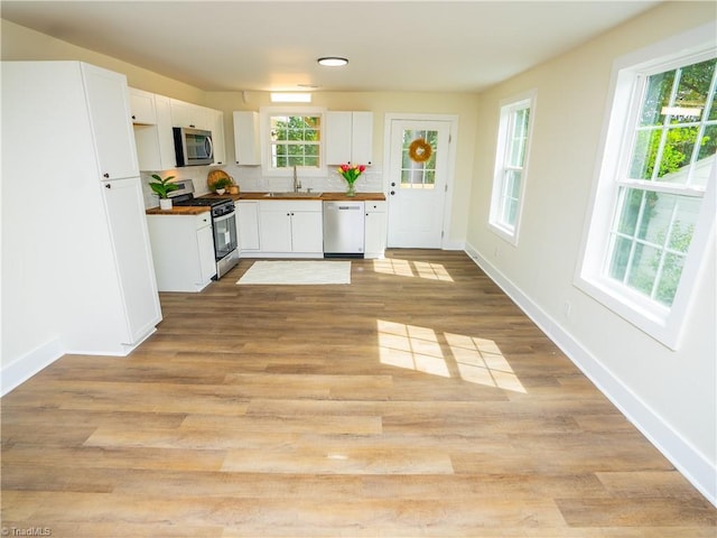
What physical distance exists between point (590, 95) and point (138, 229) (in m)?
3.64

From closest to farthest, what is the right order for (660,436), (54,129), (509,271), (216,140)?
(660,436), (54,129), (509,271), (216,140)

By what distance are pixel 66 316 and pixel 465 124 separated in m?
5.44

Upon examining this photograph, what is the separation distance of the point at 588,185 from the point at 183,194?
4504 mm

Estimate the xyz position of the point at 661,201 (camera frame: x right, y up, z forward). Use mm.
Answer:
(1828, 409, 2285)

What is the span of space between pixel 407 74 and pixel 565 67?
167 cm

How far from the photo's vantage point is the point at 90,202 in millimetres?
2615

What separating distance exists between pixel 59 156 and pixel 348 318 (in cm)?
253

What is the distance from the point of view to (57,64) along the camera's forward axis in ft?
7.73

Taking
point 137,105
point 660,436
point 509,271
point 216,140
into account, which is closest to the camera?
point 660,436

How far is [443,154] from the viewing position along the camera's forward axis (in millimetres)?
5875

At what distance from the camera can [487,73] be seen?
412 centimetres

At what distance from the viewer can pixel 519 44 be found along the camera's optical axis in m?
2.96

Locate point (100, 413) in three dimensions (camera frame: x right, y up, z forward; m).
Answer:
(-1.57, -0.87, 2.30)

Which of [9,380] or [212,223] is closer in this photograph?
[9,380]

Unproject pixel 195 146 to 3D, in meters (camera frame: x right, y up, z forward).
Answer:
(-1.94, 1.46, 4.52)

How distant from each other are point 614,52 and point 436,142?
11.0 feet

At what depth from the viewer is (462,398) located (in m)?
2.47

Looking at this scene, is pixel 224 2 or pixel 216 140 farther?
pixel 216 140

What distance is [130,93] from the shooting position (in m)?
3.38

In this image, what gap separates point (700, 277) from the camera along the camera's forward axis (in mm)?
1859

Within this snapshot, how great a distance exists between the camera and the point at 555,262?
3328mm

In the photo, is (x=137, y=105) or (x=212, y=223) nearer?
(x=137, y=105)
